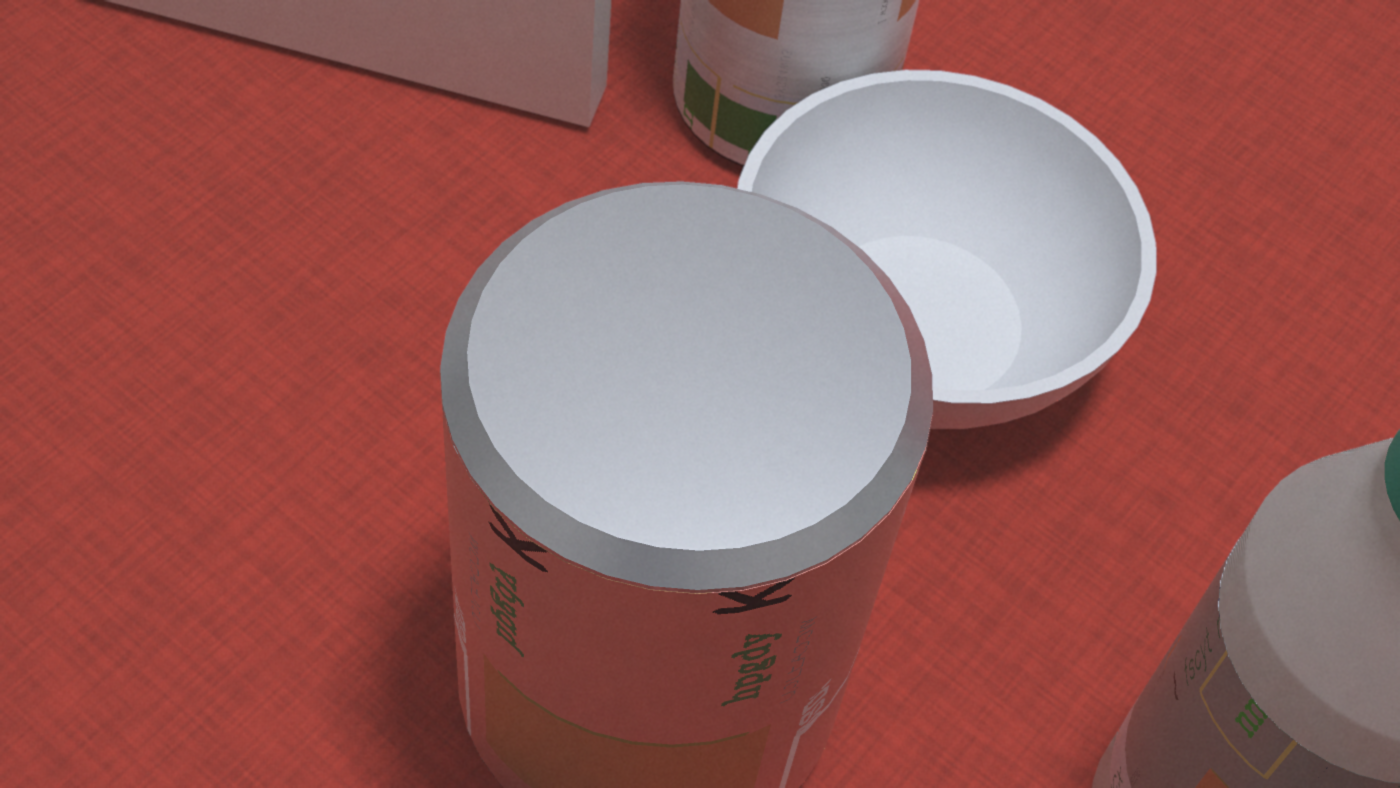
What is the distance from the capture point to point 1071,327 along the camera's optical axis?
1.356ft

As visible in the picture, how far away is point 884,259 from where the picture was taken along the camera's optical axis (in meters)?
0.431

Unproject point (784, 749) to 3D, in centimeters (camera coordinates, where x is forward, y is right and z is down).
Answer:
(32.8, 1.5, 6.1)

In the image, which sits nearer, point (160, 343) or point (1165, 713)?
point (1165, 713)

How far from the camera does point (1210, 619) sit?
0.991 feet

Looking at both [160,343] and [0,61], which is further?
[0,61]

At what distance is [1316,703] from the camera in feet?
0.911

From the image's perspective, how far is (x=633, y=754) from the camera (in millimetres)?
312

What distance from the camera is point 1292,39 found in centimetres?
48.8

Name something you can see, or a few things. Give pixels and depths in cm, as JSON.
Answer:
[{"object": "can", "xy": [672, 486], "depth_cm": 26.9}]

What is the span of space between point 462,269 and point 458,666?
110 mm

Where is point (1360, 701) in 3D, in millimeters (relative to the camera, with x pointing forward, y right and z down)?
(273, 95, 44)

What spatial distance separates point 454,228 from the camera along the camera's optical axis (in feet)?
1.416

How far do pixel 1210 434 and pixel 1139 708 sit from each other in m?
0.096

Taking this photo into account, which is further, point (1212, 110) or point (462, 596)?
point (1212, 110)

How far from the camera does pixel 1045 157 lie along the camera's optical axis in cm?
42.3

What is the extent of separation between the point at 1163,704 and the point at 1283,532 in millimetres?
52

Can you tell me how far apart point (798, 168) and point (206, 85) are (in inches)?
5.64
